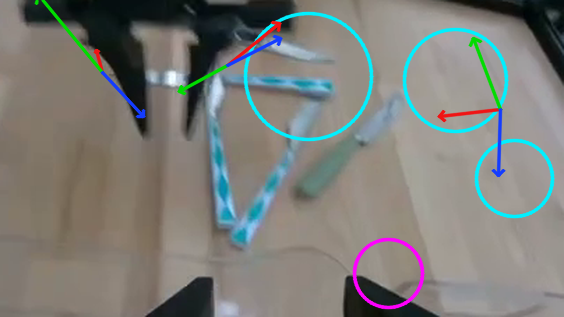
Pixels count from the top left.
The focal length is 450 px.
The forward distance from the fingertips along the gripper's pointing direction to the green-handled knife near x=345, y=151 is 33.9 centimeters.
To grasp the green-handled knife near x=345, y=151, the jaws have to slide right.
